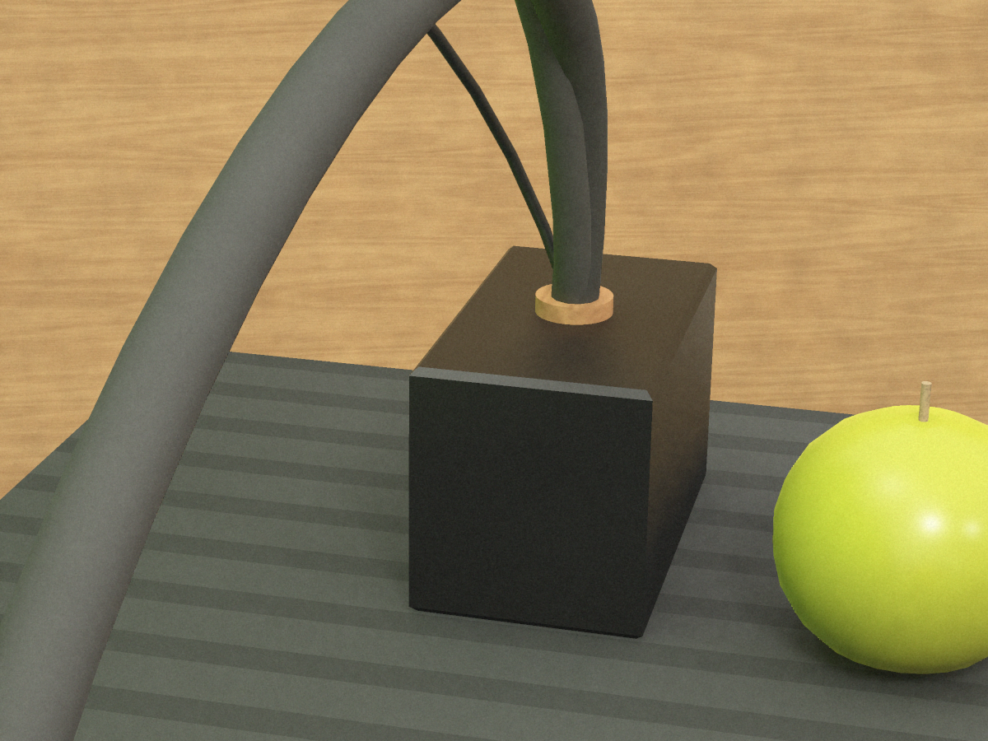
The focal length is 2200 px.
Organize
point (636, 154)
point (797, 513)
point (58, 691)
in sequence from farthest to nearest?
point (636, 154)
point (797, 513)
point (58, 691)

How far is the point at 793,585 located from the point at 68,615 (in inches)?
12.46

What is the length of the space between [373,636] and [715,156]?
2.083 m

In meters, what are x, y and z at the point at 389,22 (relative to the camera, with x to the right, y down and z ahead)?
(-0.017, -0.058, 0.366)

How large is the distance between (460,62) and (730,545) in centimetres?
16.4

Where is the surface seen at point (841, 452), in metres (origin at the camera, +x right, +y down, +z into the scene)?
(0.088, 0.021, 0.555)

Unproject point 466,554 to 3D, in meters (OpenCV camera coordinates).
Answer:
(-0.007, 0.049, 0.590)

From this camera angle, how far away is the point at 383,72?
36.0cm

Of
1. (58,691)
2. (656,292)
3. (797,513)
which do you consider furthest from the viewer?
(656,292)

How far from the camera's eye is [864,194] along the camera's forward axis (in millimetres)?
2671

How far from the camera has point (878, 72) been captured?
2.616 meters

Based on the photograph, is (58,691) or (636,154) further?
(636,154)

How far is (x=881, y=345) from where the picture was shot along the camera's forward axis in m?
2.747

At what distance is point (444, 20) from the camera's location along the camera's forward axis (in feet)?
8.256

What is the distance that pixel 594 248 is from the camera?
1.971 ft

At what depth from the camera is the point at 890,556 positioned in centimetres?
53.8

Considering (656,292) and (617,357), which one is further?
(656,292)

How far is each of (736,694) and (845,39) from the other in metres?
2.118

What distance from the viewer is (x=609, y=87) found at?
8.445 feet

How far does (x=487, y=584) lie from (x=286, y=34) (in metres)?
1.967

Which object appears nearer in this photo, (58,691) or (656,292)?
(58,691)

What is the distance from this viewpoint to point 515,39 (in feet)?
8.323

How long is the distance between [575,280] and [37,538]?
1.097 feet
